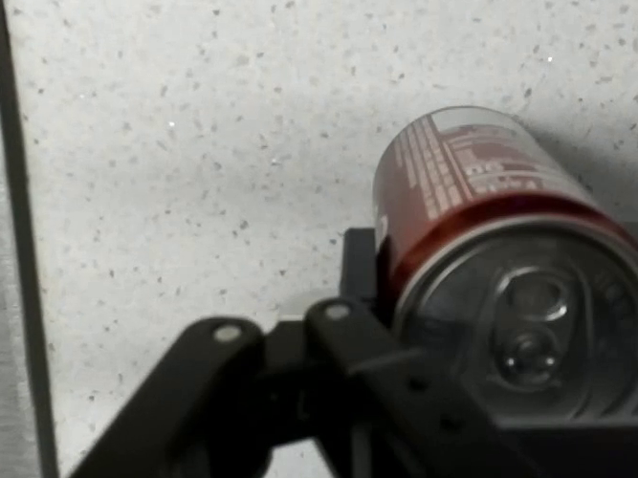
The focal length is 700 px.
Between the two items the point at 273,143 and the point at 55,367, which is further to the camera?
the point at 55,367

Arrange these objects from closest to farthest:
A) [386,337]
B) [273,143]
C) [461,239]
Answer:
[386,337]
[461,239]
[273,143]

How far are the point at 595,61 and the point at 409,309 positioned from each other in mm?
122

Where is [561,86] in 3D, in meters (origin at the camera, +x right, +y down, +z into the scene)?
(0.077, -0.049, 0.215)

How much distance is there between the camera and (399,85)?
0.221m

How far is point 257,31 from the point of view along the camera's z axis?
219mm

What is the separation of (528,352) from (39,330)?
0.191m

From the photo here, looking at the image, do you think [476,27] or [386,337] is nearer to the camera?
[386,337]

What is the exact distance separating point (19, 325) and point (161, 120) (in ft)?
0.309

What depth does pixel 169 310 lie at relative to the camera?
258mm

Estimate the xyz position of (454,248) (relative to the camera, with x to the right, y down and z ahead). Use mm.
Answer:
(26, 2, 134)

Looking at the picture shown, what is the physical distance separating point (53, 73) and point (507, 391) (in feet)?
0.575

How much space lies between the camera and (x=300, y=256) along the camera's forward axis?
24.6cm

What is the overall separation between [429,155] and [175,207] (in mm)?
105

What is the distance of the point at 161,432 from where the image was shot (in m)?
0.097

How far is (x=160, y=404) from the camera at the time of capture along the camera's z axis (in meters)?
0.103

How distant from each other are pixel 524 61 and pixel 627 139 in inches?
1.68

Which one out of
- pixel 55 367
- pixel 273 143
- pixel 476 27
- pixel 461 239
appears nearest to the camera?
pixel 461 239

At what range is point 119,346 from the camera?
0.874 feet

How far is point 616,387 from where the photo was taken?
0.141 metres

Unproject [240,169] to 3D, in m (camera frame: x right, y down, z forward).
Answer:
(-0.026, -0.024, 0.237)

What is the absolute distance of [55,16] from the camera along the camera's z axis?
22.5 cm

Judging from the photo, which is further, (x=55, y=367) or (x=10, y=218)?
(x=55, y=367)
